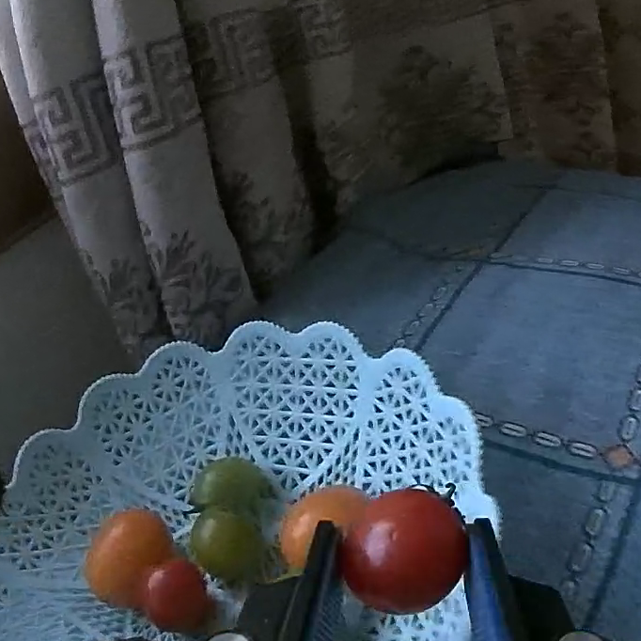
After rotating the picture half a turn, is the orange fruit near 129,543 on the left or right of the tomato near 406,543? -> Right
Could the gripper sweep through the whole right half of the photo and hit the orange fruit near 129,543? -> No
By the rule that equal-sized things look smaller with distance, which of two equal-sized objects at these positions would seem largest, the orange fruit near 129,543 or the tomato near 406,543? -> The tomato
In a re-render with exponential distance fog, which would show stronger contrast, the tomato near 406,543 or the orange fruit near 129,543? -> The tomato
